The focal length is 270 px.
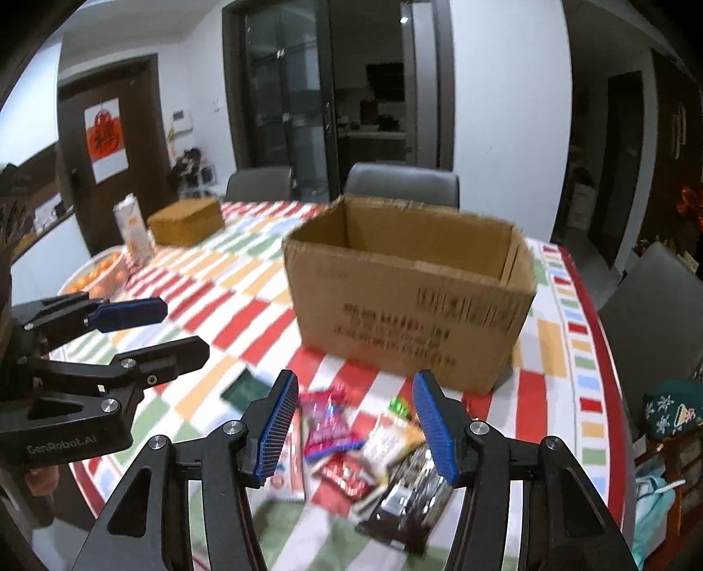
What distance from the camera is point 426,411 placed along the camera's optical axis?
96 millimetres

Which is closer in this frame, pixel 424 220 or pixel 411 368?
pixel 411 368

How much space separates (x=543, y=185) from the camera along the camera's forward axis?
1022 mm

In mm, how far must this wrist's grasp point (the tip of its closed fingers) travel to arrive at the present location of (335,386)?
153

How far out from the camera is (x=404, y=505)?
0.580 feet

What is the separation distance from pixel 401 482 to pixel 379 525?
4.4 cm

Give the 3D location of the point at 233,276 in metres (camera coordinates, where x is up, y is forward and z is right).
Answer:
(0.053, 0.495, -0.240)

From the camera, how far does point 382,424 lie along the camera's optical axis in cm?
22.8

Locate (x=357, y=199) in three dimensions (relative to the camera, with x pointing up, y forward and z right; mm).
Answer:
(137, 342, 2)

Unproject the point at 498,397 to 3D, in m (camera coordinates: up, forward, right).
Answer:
(-0.107, 0.264, 0.163)

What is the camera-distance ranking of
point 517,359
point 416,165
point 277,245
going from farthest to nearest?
point 416,165, point 277,245, point 517,359

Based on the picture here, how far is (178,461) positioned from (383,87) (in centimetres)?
394.5

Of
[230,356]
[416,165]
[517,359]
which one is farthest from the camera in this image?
[416,165]

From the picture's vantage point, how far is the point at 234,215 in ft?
2.669

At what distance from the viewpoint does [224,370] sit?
0.316 metres

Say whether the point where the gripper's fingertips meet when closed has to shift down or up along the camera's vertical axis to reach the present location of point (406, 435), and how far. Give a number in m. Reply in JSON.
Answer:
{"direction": "down", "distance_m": 0.081}

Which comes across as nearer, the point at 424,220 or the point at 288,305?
the point at 424,220

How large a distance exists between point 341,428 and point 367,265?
14.7cm

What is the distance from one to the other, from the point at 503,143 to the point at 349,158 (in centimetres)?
273.8

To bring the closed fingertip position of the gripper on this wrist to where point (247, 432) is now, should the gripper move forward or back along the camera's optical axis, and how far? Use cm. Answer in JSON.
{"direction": "back", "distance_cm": 5.4}

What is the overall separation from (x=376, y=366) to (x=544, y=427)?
0.212 m

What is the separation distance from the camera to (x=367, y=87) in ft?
9.107

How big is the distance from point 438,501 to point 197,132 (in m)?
2.612

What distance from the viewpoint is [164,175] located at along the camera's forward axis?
1.662 metres

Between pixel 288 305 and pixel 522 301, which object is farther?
pixel 288 305

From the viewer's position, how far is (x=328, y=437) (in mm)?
225

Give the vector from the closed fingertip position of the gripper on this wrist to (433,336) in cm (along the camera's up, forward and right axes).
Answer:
(0.6, 10.7, 6.8)
